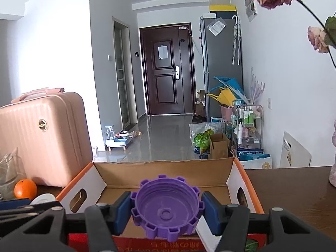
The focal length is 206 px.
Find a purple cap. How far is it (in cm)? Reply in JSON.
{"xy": [166, 210], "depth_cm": 13.5}
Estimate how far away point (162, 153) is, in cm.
274.1
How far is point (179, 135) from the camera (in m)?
3.36
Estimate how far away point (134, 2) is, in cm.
359.4
